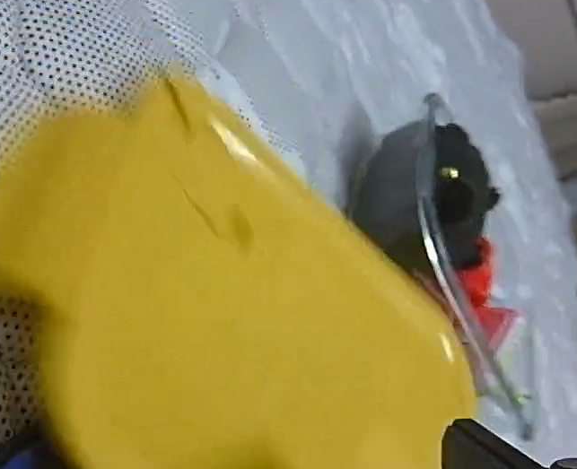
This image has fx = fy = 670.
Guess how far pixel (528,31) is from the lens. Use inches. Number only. 86.1
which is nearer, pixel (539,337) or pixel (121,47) pixel (121,47)
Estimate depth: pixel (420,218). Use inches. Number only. 11.8
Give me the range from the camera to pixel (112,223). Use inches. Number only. 6.0
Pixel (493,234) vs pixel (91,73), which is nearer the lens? pixel (91,73)
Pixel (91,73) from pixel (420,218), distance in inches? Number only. 6.4
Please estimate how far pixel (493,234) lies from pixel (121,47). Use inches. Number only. 21.5
